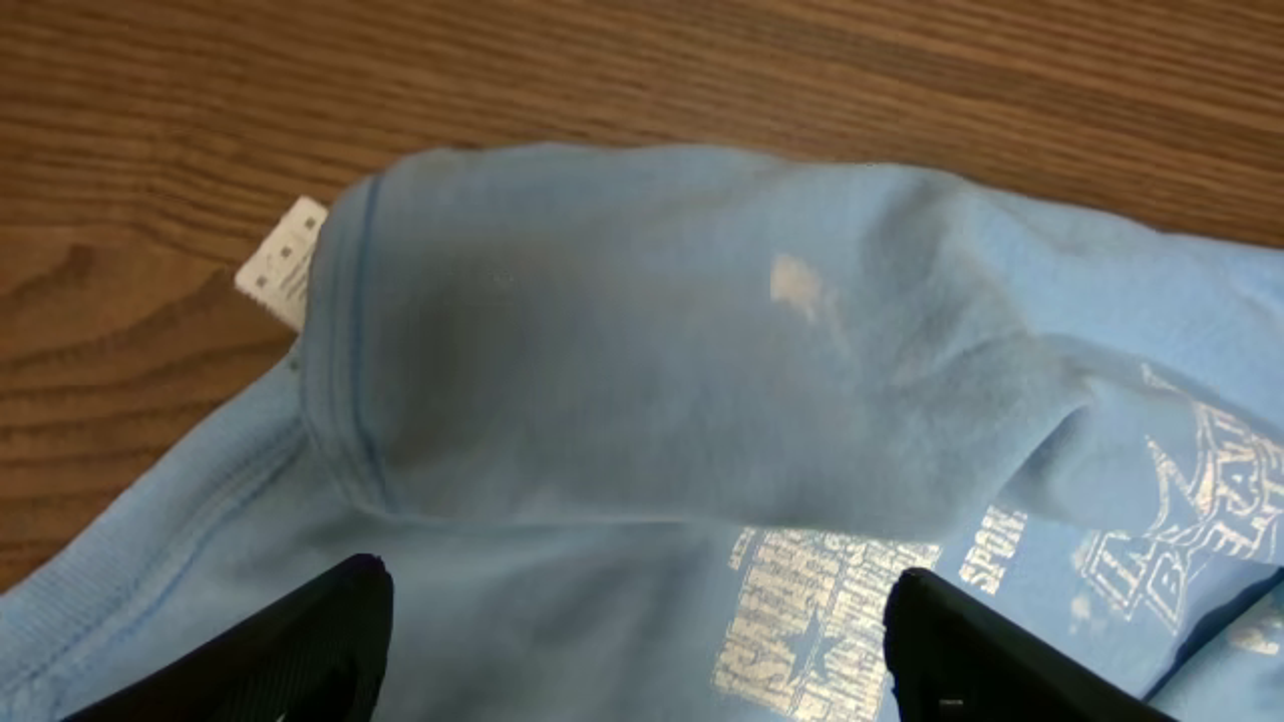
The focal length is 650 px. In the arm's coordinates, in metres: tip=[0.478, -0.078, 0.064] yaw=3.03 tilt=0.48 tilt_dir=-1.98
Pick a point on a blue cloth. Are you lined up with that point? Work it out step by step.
Blue cloth: at (689, 384)
Spot straight below the gripper: (603, 512)
Offset right in the picture ≈ 0.020 m
Offset up in the picture ≈ 0.028 m
Picture right, in the arm's axes = (cos(yaw), sin(yaw)) = (cos(3.03), sin(3.03)) = (-0.994, 0.111)
Picture up, in the arm's axes = (-sin(yaw), cos(yaw)) = (-0.111, -0.994)
Move = offset right × picture right + offset up × picture up = 0.020 × (-0.994, 0.111) + 0.028 × (-0.111, -0.994) = (-0.023, -0.026) m
Target = tip + move = (0.478, -0.078) + (-0.023, -0.026) = (0.455, -0.104) m
Distance to move = √((-0.023)² + (-0.026)²) = 0.035 m
Lined up (within 0.02 m)? 0.035 ≥ 0.02, so no
